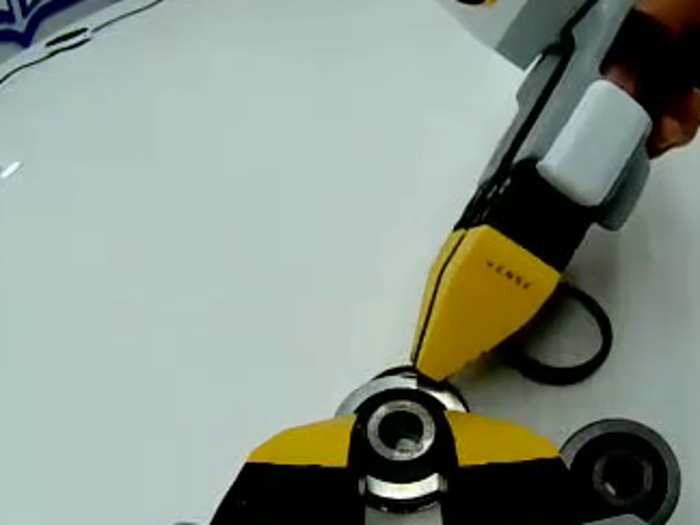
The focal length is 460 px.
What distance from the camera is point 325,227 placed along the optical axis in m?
0.222

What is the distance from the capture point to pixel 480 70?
34.0cm

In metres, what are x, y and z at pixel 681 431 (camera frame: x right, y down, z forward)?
(0.114, 0.065, 0.123)

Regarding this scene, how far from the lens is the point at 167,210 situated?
0.810ft

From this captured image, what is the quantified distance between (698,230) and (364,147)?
0.651 feet

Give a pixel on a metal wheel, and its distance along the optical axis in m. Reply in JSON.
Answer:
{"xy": [400, 435], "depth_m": 0.133}

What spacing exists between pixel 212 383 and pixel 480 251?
4.35 inches

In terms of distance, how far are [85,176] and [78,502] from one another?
0.235 m

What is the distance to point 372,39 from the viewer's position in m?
0.412

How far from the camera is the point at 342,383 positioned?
6.36 inches

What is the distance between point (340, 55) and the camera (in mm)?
390

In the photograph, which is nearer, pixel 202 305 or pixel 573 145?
pixel 573 145

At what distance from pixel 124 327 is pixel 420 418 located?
0.137 meters

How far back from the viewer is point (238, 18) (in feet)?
1.783

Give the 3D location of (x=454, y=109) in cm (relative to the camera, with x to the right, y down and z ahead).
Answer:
(7.1, -10.4, 29.5)

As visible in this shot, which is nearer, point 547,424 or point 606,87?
point 606,87

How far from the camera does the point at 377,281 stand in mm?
194

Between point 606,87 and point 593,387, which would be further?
point 593,387
